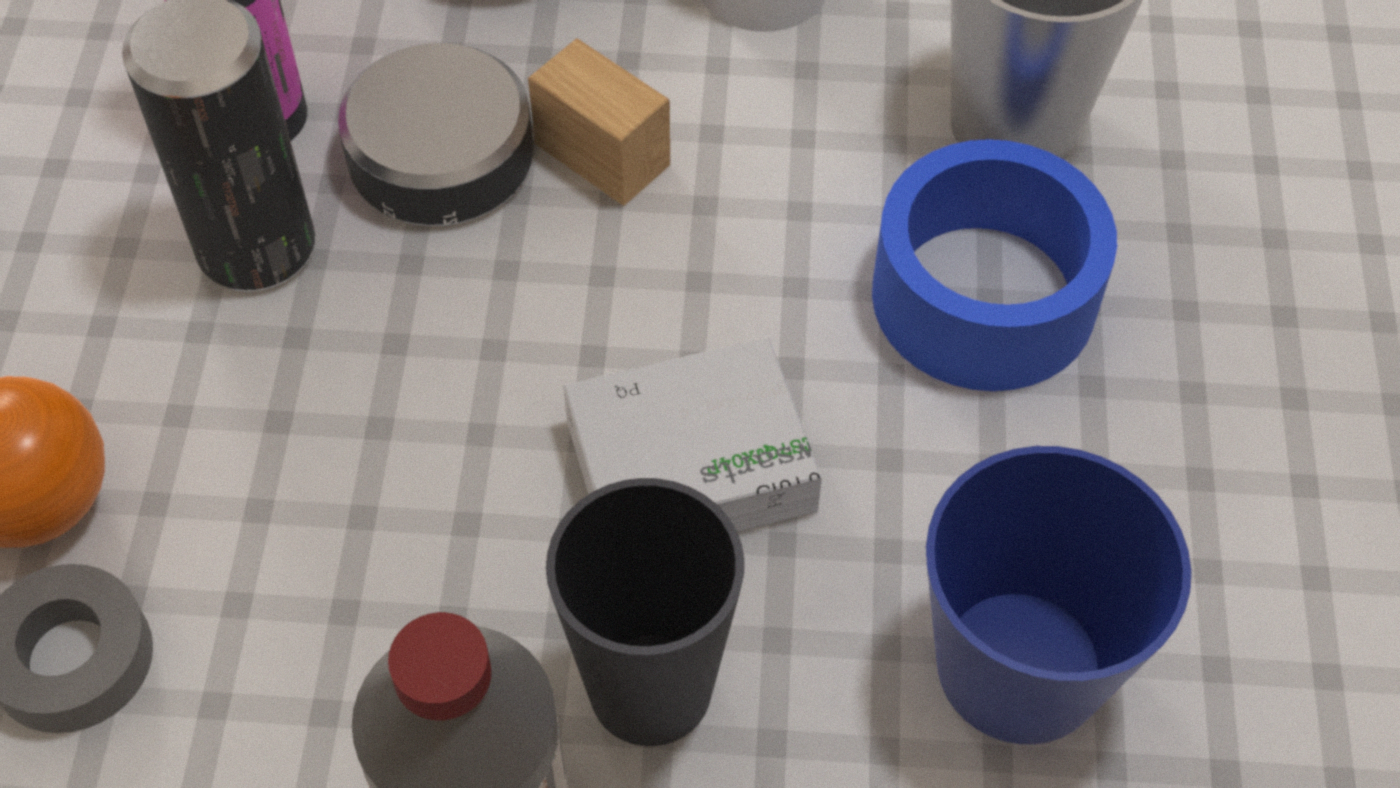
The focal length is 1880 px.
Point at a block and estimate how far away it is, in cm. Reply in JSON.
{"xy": [600, 121], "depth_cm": 81.5}
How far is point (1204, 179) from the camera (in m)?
0.858
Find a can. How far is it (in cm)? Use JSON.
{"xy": [436, 134], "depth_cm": 82.5}
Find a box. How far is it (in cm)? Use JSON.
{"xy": [701, 432], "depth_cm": 75.0}
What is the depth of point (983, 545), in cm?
70.8
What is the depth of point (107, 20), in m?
0.908
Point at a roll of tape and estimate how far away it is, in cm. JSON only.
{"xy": [1010, 205], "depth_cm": 82.5}
